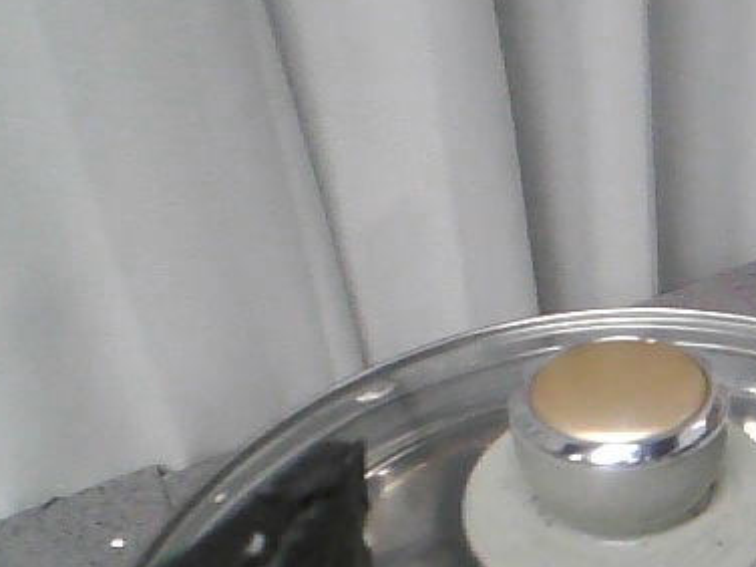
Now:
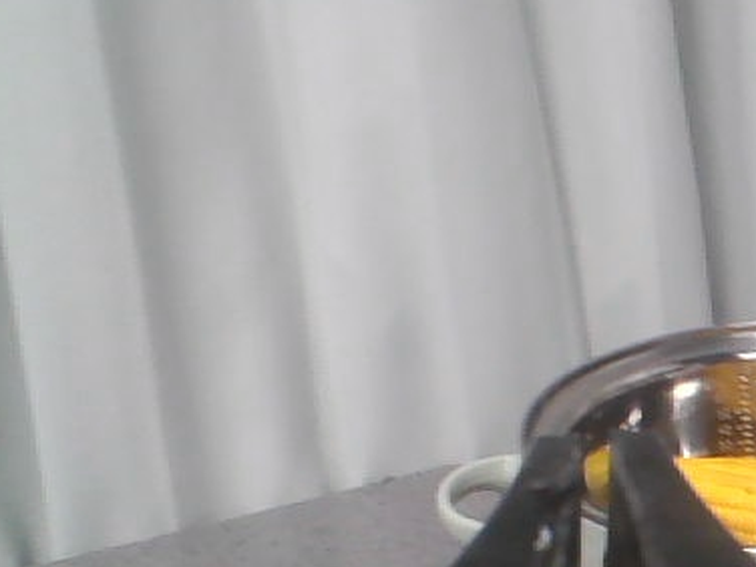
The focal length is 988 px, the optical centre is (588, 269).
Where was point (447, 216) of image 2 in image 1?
[79, 101]
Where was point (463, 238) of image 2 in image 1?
[114, 134]
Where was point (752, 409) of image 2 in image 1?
hidden
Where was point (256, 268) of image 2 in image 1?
out of view
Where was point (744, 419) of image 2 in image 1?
hidden
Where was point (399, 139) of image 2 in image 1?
out of view
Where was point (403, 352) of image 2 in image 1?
[44, 306]
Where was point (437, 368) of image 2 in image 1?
[105, 324]
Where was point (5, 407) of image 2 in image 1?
out of view
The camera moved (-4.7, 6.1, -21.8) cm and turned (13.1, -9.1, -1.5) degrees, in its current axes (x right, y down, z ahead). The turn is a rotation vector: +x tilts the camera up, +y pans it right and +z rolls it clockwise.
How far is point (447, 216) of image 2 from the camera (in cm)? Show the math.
In image 1: (79, 101)
Lens distortion: small
Corrected for the turn = (79, 101) rotated by (-13.1, 9.1, 1.5) degrees = (271, 322)
Parallax in x = 271 - 447 = -176 px
Pixels from centre = 271 - 588 = -317 px
Depth = (focal length × move right - pixels from centre × move ahead) / parallax = (988 × (-4.7) - (-317) × (-21.8)) / (-176) = (-4643.6 - 6910.6) / (-176) = -11554.2 / (-176) = 65.6 cm
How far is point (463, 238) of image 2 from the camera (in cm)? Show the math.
In image 1: (114, 134)
Lens distortion: small
Corrected for the turn = (114, 134) rotated by (-13.1, 9.1, 1.5) degrees = (298, 353)
Parallax in x = 298 - 463 = -165 px
Pixels from centre = 298 - 588 = -290 px
Depth = (focal length × move right - pixels from centre × move ahead) / parallax = (988 × (-4.7) - (-290) × (-21.8)) / (-165) = (-4643.6 - 6322) / (-165) = -10965.6 / (-165) = 66.5 cm
